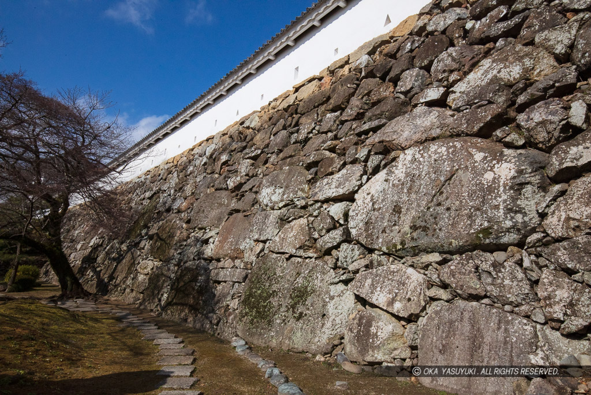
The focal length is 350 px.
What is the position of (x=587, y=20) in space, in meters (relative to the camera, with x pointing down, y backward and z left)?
(-1.63, -3.19, -2.69)

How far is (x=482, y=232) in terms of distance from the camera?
308 cm

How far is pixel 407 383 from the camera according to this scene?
2938 mm

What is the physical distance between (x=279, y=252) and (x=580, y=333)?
11.2 feet

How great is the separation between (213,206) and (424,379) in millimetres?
5449

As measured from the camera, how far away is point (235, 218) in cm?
646

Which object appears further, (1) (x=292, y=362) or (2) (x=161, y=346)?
(2) (x=161, y=346)

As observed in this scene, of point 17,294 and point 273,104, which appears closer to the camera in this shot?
point 273,104

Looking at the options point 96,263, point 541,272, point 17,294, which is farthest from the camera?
point 96,263

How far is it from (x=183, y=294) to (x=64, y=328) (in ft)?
6.92

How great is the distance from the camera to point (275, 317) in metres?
4.48

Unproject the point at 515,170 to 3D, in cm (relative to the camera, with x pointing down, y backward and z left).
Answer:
(-24, -309, -197)

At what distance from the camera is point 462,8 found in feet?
14.4

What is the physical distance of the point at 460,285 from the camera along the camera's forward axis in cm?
298

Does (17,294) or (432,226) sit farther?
(17,294)

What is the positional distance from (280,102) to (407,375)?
5486mm

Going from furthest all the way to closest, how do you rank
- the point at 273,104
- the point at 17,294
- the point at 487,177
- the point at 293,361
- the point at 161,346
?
1. the point at 17,294
2. the point at 273,104
3. the point at 161,346
4. the point at 293,361
5. the point at 487,177

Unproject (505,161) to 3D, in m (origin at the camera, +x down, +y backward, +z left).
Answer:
(-0.33, -3.19, -1.94)

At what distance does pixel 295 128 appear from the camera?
6.18m

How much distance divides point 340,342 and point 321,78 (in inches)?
177

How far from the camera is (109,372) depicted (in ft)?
11.7

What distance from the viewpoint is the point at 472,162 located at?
3.37 m

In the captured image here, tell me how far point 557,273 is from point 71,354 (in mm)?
4764
